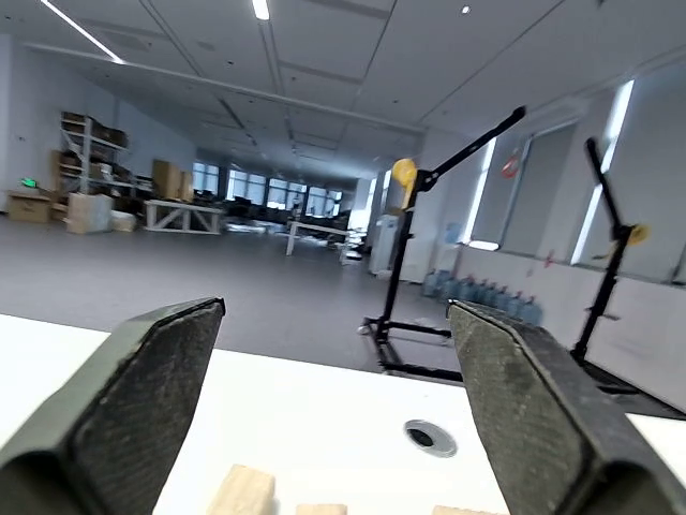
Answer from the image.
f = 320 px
<question>Estimate the real-world distance between the spot at 505,352 and the spot at 520,322. Use centimeters.</question>
<answer>My estimate is 0.9 cm.</answer>
<question>Which is the more distant of the spot at 506,468 and the spot at 221,311?</question>
<answer>Looks like the spot at 221,311.</answer>
<question>Need depth of the spot at 128,330 from the camera. Use centimeters.</question>
<answer>Roughly 6.5 cm from the viewpoint.</answer>
<question>Calculate the distance from the spot at 128,330 to the spot at 155,395. Use centimeters.</question>
<answer>Around 1.4 cm, point to point.</answer>
<question>The spot at 506,468 to the spot at 221,311, how far (centimeters)?</question>
<answer>Approximately 7.9 cm.</answer>
